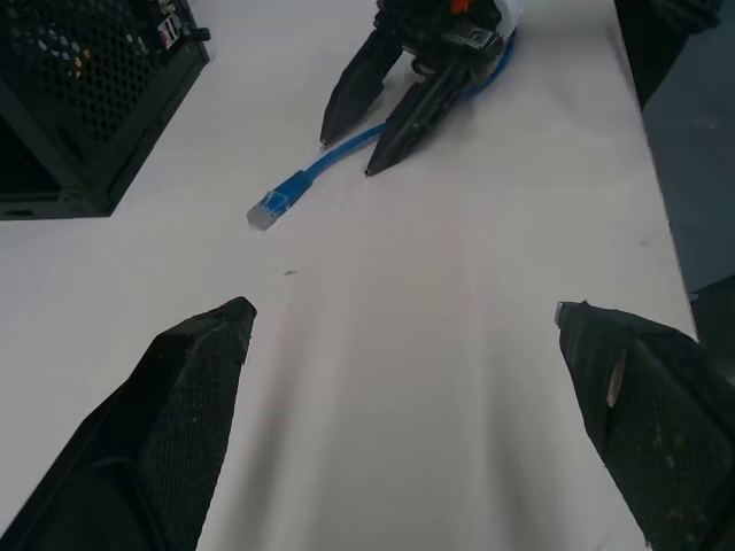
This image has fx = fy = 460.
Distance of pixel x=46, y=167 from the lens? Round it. about 9 inches
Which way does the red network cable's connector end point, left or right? Left, but the cable is blue.
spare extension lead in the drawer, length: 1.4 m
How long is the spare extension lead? The spare extension lead is 1.4 m long.
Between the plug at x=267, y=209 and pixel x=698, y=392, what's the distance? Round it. about 8 inches
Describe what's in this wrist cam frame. A white work surface with a blue cable ending in a clear connector, a second black gripper near the cable, a black perforated case at upper left, and dark gripper fingers in the foreground.
